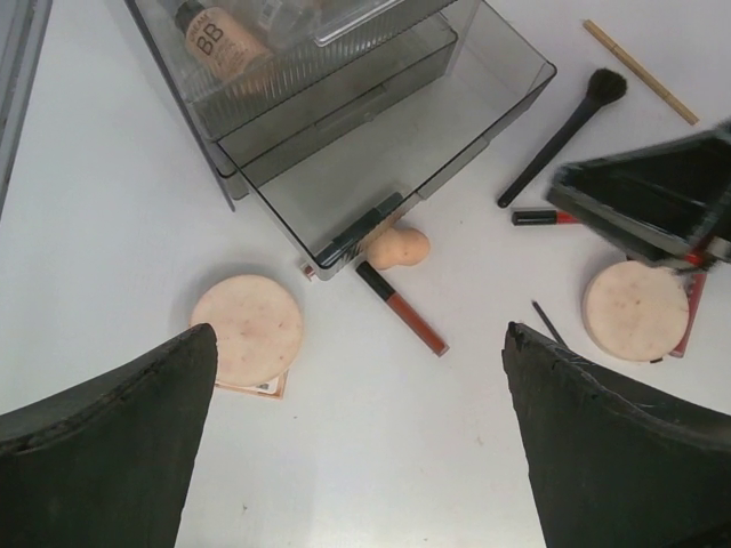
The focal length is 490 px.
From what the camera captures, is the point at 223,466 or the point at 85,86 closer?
the point at 223,466

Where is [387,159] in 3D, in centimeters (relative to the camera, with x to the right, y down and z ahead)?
(2.1, -10.7, 45.9)

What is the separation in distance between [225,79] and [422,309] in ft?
0.789

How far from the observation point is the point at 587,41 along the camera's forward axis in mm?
509

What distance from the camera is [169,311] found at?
0.411 meters

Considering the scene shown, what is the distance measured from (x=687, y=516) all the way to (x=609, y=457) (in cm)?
2.0

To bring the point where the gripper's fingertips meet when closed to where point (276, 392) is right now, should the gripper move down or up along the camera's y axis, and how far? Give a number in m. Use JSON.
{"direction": "down", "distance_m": 0.078}

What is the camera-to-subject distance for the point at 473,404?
16.34 inches

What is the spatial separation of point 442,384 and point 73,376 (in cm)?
30.2

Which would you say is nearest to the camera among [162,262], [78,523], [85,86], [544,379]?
[78,523]

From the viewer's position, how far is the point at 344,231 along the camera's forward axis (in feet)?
1.408

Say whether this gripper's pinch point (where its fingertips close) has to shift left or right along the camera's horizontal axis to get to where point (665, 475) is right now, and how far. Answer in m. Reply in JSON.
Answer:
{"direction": "right", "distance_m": 0.044}

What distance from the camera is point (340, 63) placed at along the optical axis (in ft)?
1.128

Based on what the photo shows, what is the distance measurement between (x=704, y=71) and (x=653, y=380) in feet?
1.097

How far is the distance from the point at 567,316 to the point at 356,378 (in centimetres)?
19.7

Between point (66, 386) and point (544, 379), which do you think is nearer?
point (544, 379)

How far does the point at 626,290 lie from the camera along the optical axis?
16.83 inches

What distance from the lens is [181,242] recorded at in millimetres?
425

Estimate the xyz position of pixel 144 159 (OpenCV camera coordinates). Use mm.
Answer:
(-199, -103, 439)

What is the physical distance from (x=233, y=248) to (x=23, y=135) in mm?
218

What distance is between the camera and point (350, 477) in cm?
39.4

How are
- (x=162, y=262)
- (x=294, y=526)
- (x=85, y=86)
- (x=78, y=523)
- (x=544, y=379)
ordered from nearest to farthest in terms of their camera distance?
(x=78, y=523) < (x=544, y=379) < (x=294, y=526) < (x=162, y=262) < (x=85, y=86)

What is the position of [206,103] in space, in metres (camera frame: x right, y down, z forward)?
(-0.095, -0.102, 0.291)

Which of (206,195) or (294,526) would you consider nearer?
(294,526)

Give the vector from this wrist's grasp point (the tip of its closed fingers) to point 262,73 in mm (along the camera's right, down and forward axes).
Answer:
(-62, -142, 152)

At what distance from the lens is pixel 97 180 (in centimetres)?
43.1

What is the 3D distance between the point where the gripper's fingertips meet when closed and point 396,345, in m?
0.276
